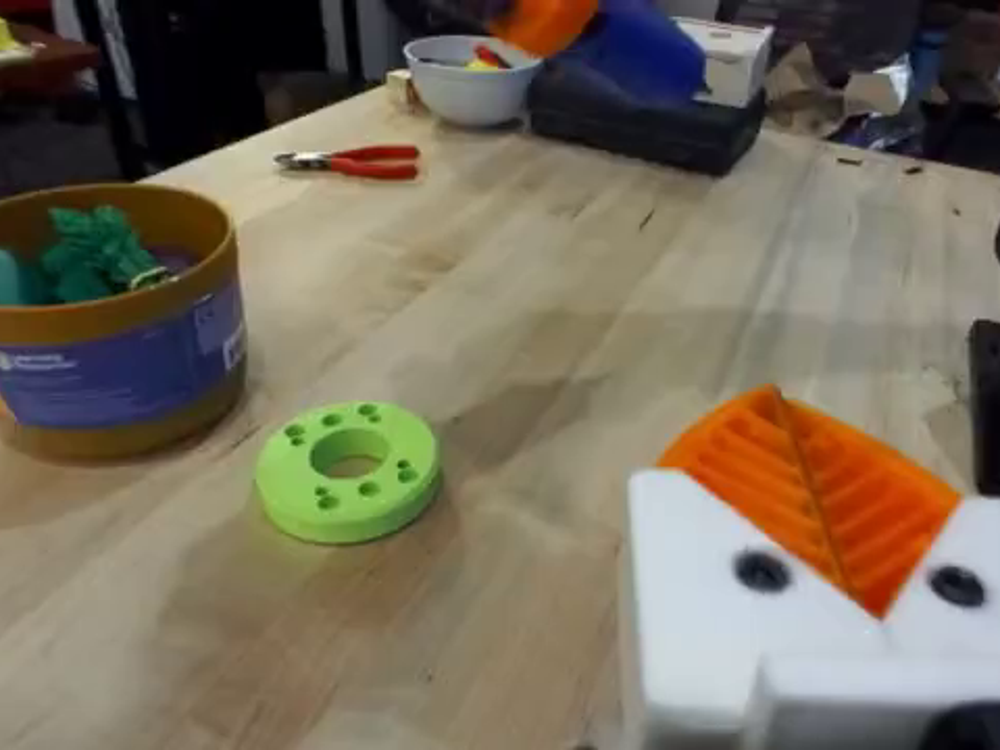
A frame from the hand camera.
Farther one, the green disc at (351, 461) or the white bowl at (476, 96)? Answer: The white bowl is more distant.
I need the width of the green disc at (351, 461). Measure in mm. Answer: Maybe 86 mm.
